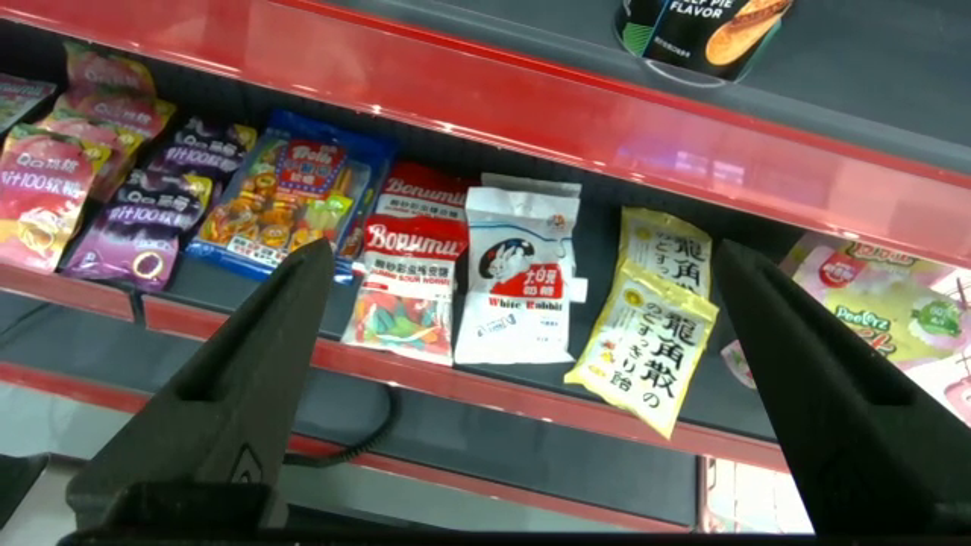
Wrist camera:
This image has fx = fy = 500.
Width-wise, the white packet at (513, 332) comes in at 12.1 cm.
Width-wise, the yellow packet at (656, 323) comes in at 12.6 cm.
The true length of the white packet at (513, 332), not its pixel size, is 21.4 cm.
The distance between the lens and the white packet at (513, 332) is 58.2 cm.
